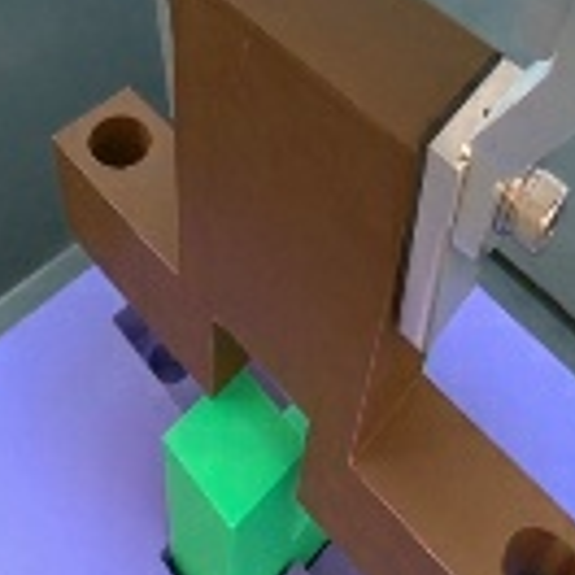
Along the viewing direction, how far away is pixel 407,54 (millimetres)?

I'd say 119 mm.

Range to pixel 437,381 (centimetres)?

Pixel 437,381 sits about 28.1 cm away.

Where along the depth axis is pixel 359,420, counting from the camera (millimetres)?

The camera is 147 mm from pixel 359,420.

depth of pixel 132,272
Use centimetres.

19.9 cm from the camera.

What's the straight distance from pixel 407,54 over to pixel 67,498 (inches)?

About 7.0 in.

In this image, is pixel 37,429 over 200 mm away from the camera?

Yes

